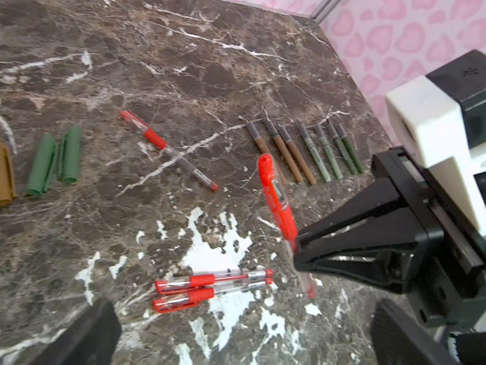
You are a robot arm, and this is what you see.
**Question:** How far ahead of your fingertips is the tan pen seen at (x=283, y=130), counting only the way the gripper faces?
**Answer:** 41.8 centimetres more.

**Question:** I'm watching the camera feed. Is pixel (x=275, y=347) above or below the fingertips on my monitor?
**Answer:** In the frame, pixel (x=275, y=347) is below the fingertips.

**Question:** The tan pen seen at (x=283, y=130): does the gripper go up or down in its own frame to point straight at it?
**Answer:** Go down.

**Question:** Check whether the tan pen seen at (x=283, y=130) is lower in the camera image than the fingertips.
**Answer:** No.

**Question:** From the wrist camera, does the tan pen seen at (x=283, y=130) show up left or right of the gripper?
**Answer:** Looks like right.

